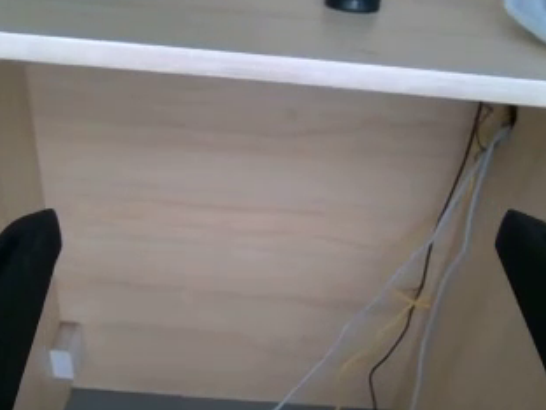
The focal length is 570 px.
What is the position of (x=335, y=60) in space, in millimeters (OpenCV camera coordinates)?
(39, -96, 390)

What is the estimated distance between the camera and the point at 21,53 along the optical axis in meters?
0.377

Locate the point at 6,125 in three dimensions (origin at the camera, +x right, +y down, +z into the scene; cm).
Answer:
(-38.1, -11.2, 78.6)

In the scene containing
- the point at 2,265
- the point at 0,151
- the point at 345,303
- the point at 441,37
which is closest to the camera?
the point at 2,265

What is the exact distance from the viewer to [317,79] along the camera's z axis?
1.274 feet

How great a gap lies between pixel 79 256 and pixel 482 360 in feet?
2.356

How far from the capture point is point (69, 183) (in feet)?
3.096

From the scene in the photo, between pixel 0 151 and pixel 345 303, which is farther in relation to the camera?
pixel 345 303

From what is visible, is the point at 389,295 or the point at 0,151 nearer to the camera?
the point at 0,151

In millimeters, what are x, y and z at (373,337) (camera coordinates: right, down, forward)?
(195, 265, 1127)

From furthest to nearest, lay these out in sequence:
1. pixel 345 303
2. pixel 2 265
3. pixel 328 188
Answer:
1. pixel 345 303
2. pixel 328 188
3. pixel 2 265

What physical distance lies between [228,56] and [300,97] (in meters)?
0.506

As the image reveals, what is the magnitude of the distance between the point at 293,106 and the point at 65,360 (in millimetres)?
678

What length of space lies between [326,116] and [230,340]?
526mm

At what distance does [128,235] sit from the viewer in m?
1.011

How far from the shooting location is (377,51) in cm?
41.7

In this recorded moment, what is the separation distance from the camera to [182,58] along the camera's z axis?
0.381 meters

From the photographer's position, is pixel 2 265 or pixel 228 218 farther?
pixel 228 218

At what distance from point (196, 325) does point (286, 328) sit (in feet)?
0.599

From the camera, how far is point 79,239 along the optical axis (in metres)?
1.012

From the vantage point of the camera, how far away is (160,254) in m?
1.040

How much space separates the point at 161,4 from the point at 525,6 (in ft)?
0.986

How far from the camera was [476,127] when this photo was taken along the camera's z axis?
897mm
